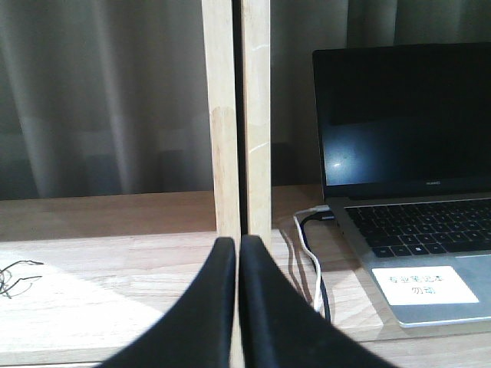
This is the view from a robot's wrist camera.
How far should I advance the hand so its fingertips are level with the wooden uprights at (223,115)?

Approx. 14 cm

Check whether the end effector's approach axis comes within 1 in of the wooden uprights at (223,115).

Yep

